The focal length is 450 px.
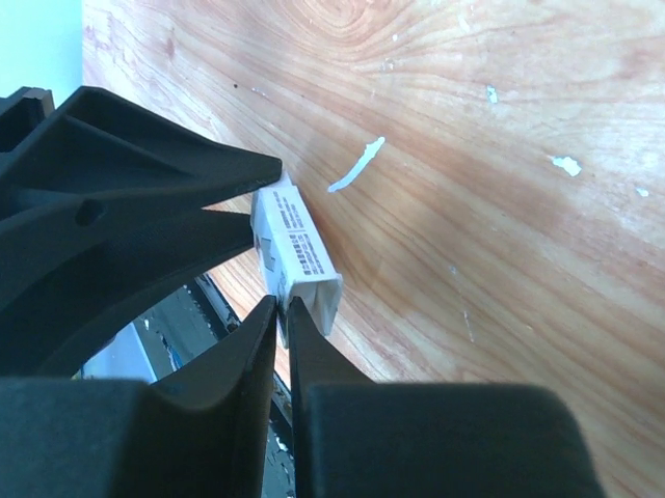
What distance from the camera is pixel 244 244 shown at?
0.611 ft

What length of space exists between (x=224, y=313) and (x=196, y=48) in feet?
0.528

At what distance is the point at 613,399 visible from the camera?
9.9cm

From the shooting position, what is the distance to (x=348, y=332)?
0.168 metres

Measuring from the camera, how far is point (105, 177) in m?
0.141

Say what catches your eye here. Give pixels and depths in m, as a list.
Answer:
- box (300, 244): 0.156 m
- torn paper scrap (357, 168): 0.156 m

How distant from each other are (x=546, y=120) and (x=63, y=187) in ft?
0.437

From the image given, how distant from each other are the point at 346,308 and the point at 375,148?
6.0 centimetres

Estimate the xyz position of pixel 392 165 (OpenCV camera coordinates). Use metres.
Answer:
(0.019, -0.027, 0.143)

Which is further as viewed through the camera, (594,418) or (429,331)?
(429,331)

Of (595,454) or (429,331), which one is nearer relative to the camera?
(595,454)

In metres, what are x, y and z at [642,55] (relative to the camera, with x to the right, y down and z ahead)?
(0.059, -0.037, 0.089)

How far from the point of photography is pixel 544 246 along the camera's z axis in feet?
0.353

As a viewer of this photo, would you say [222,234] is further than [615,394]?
Yes

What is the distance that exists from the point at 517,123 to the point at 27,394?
0.111 metres

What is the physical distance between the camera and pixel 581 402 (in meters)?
0.104

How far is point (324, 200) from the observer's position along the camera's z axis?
0.173 meters

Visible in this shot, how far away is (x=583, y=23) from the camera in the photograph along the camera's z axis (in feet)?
0.317
